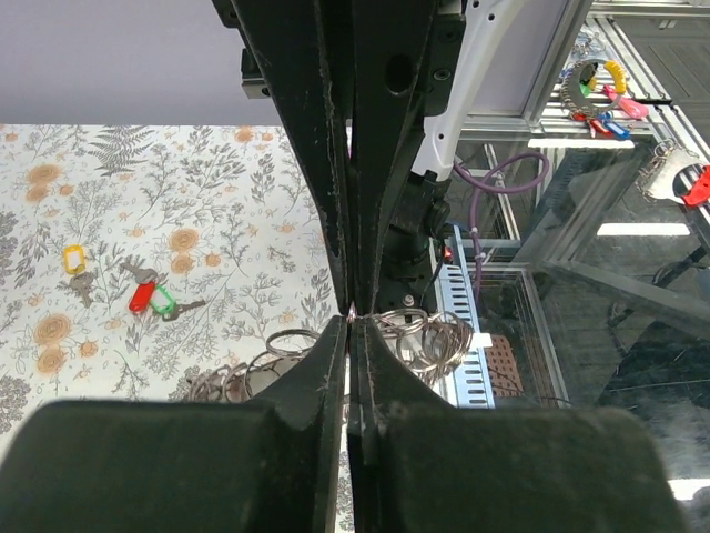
The point at column 317, row 388 — depth? [centimetres]

~8.4 cm.

So which is further, the point at column 679, row 153 or the point at column 605, row 299?

The point at column 679, row 153.

Distance of the point at column 186, row 395 from the lens? [centimetres]

~45.6 cm.

What's the distance from my viewpoint to the point at column 521, row 343? [centimetres]

~50.8 cm.

For this image, determine the depth of the point at column 41, row 283. [centimetres]

~53.0 cm.

How far away from the viewer does the point at column 675, row 40 sit? [centimetres]

~96.6 cm.

What distance separates the point at column 41, row 283 from the point at column 679, row 153? [centimetres]

~97.4 cm.

